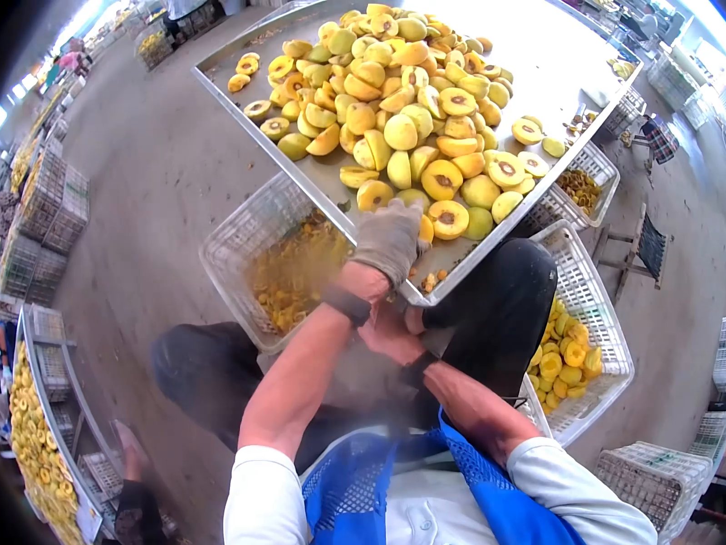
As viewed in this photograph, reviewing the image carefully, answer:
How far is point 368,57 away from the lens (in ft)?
1.506

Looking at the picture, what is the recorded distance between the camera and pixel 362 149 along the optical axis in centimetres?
46.8

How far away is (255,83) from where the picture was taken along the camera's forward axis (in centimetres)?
64.2

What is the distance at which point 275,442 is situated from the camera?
254 millimetres

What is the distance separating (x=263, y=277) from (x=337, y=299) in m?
0.586

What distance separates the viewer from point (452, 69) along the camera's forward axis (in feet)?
1.486

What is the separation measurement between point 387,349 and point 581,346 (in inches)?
24.44

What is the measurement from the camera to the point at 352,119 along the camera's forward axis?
18.10 inches

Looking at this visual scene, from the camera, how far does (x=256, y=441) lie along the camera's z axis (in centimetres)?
25.1

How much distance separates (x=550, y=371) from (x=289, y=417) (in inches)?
28.71

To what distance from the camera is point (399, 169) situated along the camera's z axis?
18.14 inches

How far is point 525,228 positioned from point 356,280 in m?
0.827

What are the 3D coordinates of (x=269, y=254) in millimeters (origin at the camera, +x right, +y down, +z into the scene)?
(-303, -59, 870)

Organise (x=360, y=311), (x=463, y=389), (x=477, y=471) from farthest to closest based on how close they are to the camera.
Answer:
(x=463, y=389)
(x=360, y=311)
(x=477, y=471)

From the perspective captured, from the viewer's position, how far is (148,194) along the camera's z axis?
1.064 metres

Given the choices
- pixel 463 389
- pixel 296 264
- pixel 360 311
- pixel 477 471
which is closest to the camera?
pixel 477 471

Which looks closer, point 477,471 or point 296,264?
point 477,471

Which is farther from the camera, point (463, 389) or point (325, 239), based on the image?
point (325, 239)

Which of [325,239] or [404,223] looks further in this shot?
[325,239]

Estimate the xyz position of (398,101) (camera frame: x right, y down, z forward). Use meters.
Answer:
(0.058, -0.307, 0.429)

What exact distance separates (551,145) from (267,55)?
914 mm

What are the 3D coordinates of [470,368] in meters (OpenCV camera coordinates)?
(0.172, 0.154, 0.406)

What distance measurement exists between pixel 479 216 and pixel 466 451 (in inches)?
14.72
